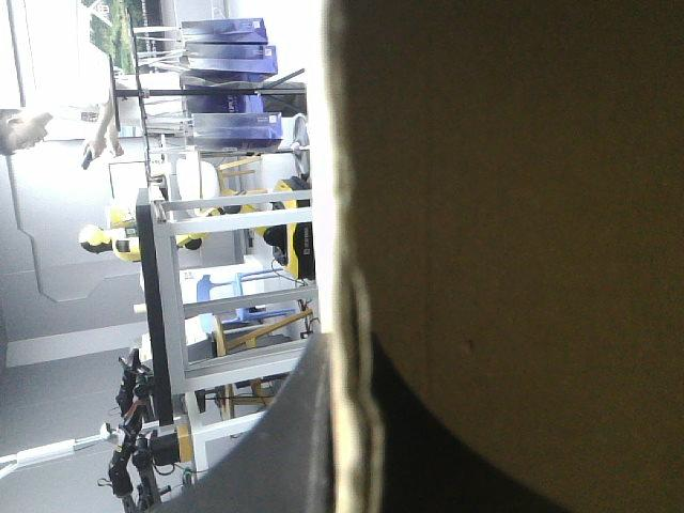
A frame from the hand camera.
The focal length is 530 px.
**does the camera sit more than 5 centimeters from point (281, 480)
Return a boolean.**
true

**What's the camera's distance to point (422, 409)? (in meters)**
Somewhere near 0.083 meters.

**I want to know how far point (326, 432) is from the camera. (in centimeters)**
Somewhere near 7.9 centimeters.

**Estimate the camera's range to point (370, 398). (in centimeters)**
Estimated at 8.7 centimeters.

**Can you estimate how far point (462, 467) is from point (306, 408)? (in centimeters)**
Estimated: 2.7 centimeters.

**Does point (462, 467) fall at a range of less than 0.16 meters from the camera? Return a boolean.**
true

